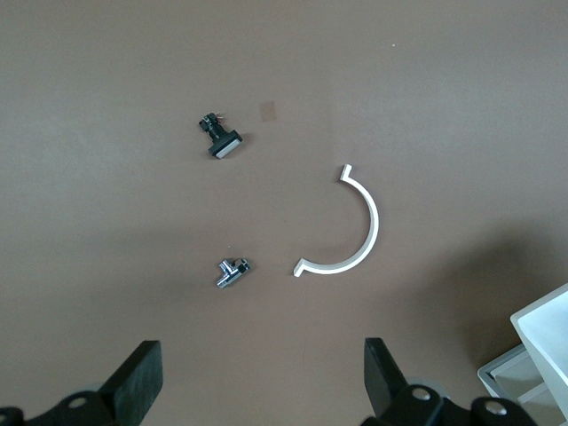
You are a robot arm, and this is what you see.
Operator: Would lining up on the white curved strip at pixel (304, 265) mean heading right? True or false?
Robot: true
Operator: How much approach distance remains between the fingertips and the white curved strip at pixel (304, 265), in mm?
Robot: Still 384 mm.
